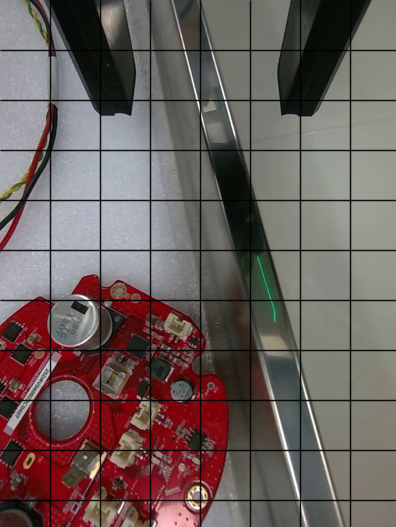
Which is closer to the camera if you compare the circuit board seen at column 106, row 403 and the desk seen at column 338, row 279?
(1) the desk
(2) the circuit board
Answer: 2
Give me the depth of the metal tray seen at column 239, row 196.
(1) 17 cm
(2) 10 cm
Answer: 2
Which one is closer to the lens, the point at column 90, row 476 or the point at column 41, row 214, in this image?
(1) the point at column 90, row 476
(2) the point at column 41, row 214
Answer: 1
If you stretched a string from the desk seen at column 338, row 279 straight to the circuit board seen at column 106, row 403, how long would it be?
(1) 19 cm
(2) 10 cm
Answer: 2
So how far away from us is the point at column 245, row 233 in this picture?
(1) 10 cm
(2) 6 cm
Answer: 1
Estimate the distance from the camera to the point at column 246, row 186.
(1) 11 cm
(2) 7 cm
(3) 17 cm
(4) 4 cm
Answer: 1
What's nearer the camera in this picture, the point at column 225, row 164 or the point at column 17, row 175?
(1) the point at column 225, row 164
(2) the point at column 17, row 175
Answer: 1
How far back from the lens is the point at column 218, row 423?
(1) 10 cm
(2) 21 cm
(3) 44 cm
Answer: 1
